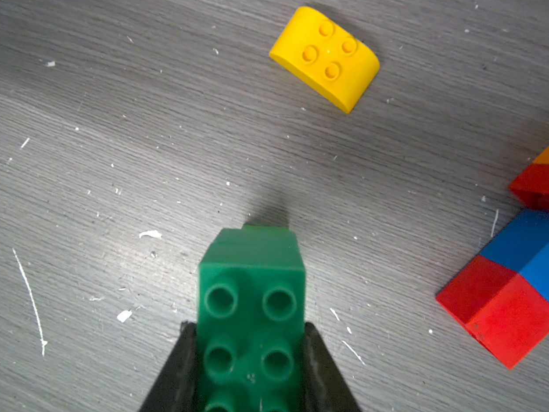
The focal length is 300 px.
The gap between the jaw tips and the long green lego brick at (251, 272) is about 1.1 in.
